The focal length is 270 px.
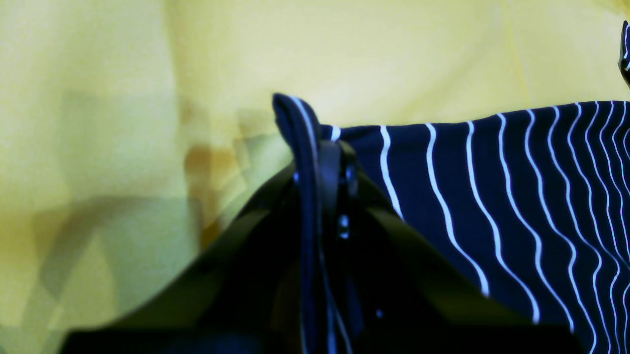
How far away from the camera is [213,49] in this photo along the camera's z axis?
123 millimetres

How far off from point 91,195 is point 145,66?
0.057 meters

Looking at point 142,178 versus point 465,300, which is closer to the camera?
point 465,300

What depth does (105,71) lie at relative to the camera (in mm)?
105

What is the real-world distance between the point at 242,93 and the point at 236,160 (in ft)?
0.107

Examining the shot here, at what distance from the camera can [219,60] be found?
0.124m

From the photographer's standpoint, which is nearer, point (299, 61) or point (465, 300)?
point (465, 300)

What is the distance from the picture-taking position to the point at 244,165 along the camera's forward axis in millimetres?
128

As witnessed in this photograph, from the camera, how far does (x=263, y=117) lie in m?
0.132

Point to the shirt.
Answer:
[516,207]

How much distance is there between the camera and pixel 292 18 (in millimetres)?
138

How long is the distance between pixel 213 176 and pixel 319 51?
87 millimetres

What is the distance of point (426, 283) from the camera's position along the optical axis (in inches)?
2.32

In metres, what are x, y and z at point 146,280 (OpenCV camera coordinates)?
(-0.070, 0.041, 0.108)

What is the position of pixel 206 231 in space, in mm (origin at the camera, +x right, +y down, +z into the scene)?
(-50, 23, 117)

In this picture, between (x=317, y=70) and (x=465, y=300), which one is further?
(x=317, y=70)

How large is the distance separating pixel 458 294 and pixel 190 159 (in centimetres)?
11.2

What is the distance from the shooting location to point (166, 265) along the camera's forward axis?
110 millimetres
